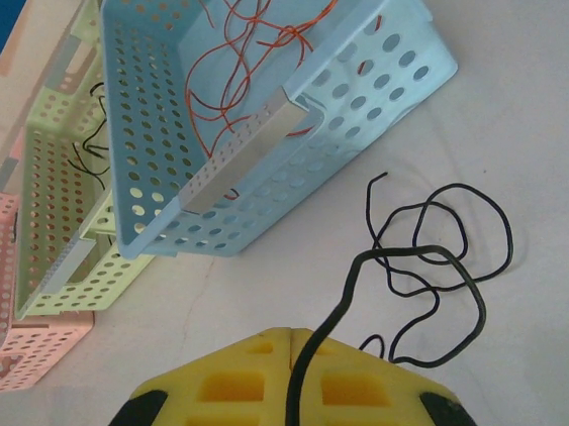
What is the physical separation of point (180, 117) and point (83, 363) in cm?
29.5

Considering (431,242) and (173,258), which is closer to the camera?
(431,242)

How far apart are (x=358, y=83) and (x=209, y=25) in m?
0.27

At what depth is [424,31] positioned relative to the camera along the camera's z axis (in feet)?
0.54

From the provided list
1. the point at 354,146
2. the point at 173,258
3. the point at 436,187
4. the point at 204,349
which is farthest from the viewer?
the point at 173,258

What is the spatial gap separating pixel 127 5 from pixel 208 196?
0.29 m

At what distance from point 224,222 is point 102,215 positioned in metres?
0.11

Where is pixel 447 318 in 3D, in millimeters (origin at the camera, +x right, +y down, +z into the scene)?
(74, 48, 180)

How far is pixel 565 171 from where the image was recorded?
159 millimetres

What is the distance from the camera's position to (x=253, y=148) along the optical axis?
0.18m

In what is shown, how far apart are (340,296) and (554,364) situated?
4.04 inches

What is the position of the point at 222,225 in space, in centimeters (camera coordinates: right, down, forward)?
(-3.7, 0.7, 23.8)

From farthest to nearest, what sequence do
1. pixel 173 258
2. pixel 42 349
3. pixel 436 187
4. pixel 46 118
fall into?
pixel 46 118
pixel 42 349
pixel 173 258
pixel 436 187

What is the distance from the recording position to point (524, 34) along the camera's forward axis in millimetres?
180

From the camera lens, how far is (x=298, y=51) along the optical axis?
28.2 cm

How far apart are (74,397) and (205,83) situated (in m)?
0.36

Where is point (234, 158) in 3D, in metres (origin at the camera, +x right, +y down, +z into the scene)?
(-0.022, -0.024, 0.178)

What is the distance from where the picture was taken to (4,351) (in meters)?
0.40

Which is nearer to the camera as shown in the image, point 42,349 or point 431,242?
point 431,242

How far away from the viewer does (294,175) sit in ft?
0.72

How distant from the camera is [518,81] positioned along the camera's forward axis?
0.584 ft

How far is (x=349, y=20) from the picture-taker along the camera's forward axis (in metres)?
0.14
